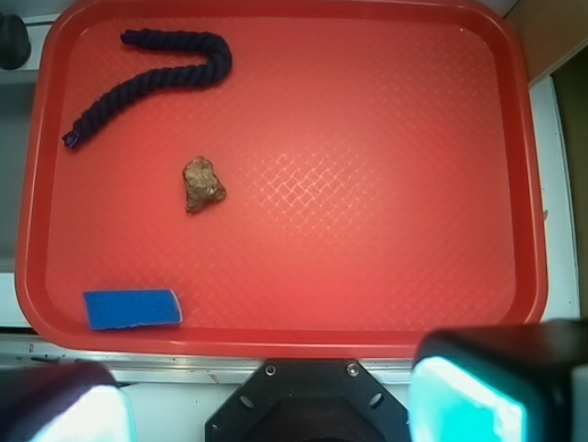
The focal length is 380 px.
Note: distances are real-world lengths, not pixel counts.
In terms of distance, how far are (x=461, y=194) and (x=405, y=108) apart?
85mm

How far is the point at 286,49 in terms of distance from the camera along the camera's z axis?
31.8 centimetres

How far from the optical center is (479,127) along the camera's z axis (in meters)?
0.316

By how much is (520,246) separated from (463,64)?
0.531ft

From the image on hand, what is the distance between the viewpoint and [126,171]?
296 millimetres

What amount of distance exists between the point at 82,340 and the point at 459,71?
37.4 cm

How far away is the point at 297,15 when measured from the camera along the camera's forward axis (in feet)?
1.065

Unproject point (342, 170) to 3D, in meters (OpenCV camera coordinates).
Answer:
(0.039, -0.041, 0.304)

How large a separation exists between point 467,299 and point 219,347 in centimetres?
19.4

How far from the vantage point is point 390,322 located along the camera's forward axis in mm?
286

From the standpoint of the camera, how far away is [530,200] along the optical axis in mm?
296

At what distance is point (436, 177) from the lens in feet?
1.008

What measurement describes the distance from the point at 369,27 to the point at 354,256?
0.199 m

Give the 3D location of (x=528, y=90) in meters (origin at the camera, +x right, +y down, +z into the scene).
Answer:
(0.197, -0.110, 0.312)

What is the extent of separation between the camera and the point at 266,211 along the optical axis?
29.6 cm

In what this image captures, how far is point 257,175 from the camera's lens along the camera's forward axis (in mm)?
300

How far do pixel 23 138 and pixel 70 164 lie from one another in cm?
5.6

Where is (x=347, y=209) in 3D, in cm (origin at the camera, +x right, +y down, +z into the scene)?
(4.2, -0.9, 30.0)
